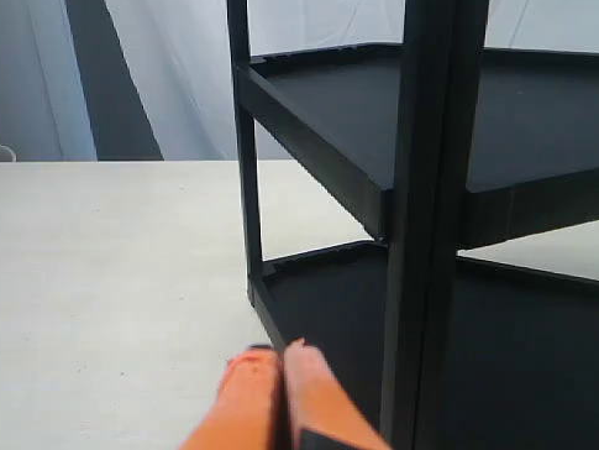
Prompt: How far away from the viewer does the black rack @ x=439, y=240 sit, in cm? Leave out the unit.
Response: 21

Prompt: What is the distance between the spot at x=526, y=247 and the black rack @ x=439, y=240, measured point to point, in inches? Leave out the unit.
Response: 15

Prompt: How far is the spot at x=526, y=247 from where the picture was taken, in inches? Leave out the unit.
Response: 22

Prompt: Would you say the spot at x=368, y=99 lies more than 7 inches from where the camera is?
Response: yep

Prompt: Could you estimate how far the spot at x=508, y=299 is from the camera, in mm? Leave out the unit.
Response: 474

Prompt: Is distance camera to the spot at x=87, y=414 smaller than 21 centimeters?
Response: nope

